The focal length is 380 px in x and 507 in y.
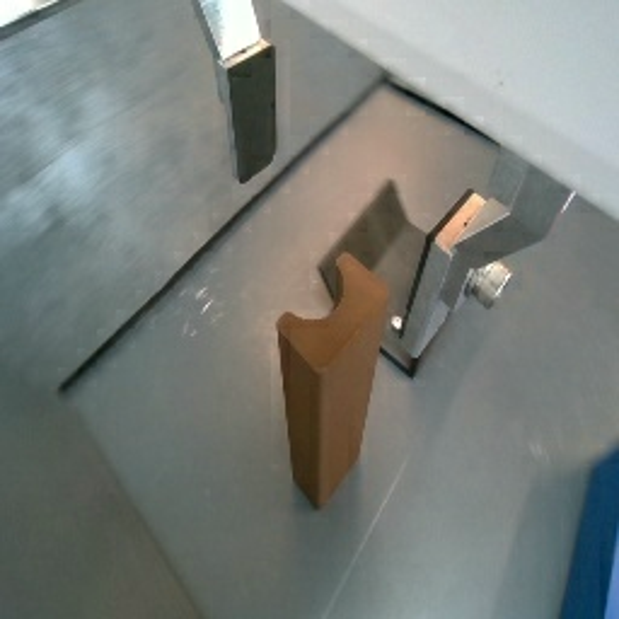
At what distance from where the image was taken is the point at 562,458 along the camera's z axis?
11.46 inches

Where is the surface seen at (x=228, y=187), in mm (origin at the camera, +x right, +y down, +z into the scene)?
(-80, -101, 408)

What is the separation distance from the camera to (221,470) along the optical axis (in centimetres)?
29.3

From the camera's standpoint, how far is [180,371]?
0.334 meters

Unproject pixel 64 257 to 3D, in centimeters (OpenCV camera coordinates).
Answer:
(-20.6, -3.5, 32.4)

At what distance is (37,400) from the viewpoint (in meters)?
0.297

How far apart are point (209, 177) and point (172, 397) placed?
178 millimetres

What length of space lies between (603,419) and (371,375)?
0.741 ft

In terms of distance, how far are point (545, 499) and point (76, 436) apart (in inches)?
14.08

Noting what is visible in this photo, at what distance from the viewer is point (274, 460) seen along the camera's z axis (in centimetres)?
29.6

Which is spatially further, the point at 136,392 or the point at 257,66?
the point at 136,392

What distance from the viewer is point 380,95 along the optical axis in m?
0.530

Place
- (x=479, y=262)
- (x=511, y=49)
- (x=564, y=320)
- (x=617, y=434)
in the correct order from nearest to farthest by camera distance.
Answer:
(x=511, y=49) < (x=479, y=262) < (x=617, y=434) < (x=564, y=320)

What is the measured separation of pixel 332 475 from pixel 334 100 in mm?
378

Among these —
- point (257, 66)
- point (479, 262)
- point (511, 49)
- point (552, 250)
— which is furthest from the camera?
point (552, 250)

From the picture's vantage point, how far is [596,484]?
0.269 metres

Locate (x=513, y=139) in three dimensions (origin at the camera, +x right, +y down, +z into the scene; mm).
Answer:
(38, -24, 68)

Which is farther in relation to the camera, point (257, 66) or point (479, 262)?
point (257, 66)

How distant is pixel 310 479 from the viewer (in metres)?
0.248

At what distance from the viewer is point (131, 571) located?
23.7 cm

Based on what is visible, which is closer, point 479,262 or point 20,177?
point 479,262

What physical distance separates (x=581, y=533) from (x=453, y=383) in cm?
11.4

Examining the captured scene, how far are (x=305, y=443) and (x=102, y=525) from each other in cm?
14.7
